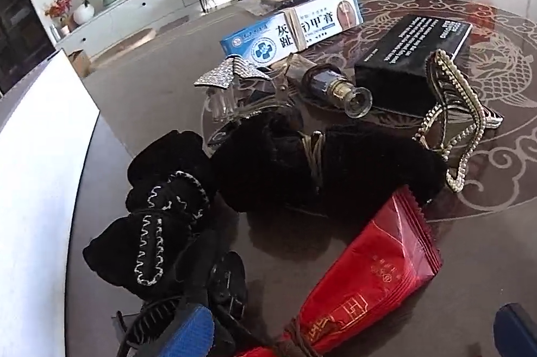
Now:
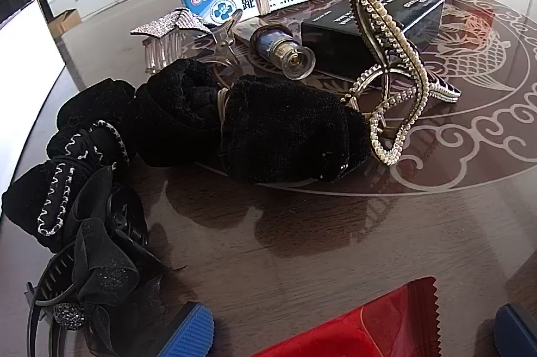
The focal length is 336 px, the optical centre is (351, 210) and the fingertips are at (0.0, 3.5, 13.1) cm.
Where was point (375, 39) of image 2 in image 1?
[438, 83]
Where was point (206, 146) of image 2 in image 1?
[296, 190]
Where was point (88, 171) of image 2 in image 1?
[176, 221]
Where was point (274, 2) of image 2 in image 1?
[309, 37]
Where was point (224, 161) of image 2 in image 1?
[324, 205]
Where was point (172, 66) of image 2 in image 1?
[258, 120]
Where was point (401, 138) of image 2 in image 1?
[463, 166]
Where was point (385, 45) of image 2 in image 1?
[446, 87]
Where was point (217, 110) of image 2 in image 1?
[305, 157]
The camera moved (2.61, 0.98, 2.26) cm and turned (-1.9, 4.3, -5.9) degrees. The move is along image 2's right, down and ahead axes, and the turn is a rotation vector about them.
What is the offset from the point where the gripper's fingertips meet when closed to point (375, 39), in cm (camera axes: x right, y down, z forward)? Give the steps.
In image 1: (438, 83)
Lens distortion: too large to triangulate
Estimated depth ≈ 12.5 cm
Right of the camera ≈ 1.0 cm
Down from the camera ≈ -7.1 cm
Offset = (right, down, depth) − fingertips = (1.0, -7.1, 12.5) − (0.0, 3.5, 13.1) = (1.0, -10.6, -0.6) cm
If I closed now, would that point be between the fingertips? no
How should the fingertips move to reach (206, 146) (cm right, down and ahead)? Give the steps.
In image 1: (296, 190)
Lens distortion: too large to triangulate
Estimated depth ≈ 13.1 cm
Right of the camera ≈ -6.1 cm
Down from the camera ≈ -2.7 cm
Offset = (right, down, depth) − fingertips = (-6.1, -2.7, 13.1) − (0.0, 3.5, 13.1) = (-6.1, -6.2, 0.0) cm
If I closed now, would that point be between the fingertips? no
